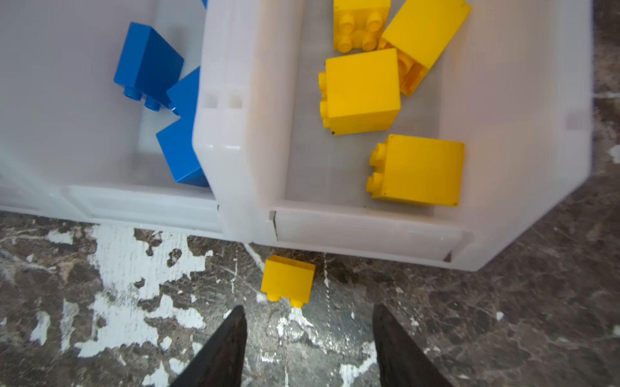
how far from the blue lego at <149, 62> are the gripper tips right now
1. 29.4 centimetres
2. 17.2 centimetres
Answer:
2
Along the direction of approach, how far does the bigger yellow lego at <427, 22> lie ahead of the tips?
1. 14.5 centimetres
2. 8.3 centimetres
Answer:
2
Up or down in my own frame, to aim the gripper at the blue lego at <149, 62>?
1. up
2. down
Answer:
1
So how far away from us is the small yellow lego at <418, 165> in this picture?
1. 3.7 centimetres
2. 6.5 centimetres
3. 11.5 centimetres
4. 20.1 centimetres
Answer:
3
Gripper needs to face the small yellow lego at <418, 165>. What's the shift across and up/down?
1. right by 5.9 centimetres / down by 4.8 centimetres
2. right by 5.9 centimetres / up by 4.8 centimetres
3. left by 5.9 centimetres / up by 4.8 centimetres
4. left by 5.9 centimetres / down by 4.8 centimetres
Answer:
2
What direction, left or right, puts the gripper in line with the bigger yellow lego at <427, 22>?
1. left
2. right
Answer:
2
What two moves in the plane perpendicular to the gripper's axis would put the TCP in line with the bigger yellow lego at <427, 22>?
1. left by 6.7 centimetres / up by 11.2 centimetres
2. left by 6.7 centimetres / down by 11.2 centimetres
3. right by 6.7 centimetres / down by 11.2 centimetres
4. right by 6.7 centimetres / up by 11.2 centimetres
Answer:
4
